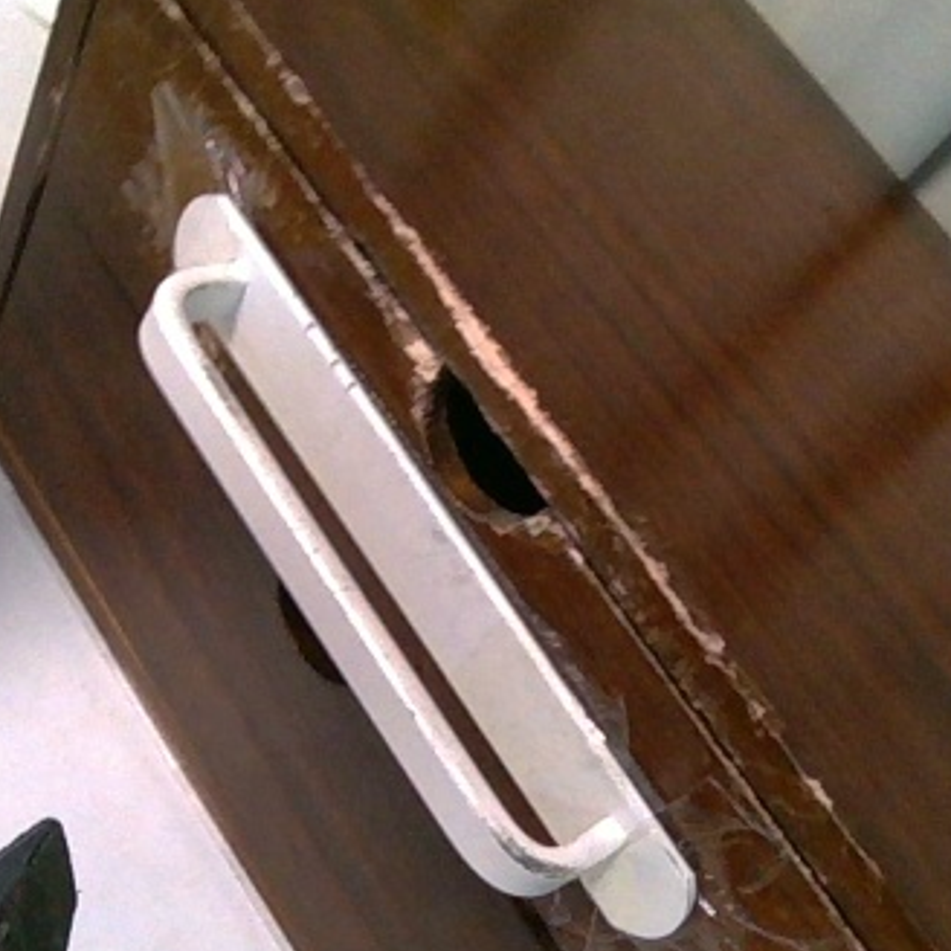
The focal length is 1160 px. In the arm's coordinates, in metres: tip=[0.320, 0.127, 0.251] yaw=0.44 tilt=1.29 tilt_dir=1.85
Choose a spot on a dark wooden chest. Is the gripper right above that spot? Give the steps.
Dark wooden chest: pixel (810, 407)
Spot straight below the gripper: below the image
Gap right in the image ≈ 0.129 m
Gap up in the image ≈ 0.190 m
Image right, in the arm's axes = (cos(yaw), sin(yaw)) = (cos(0.44), sin(0.44)) = (0.905, 0.426)
Image up, in the arm's axes = (-sin(yaw), cos(yaw)) = (-0.426, 0.905)
Move = gap right * image right + gap up * image up = 0.129 * (0.905, 0.426) + 0.190 * (-0.426, 0.905) = (0.036, 0.227) m
Goal = tip + move = (0.320, 0.127) + (0.036, 0.227) = (0.356, 0.354) m
Distance to move = sqrt(0.036^2 + 0.227^2) = 0.230 m
Lined up (within 0.02 m)? 0.230 >= 0.02, so no
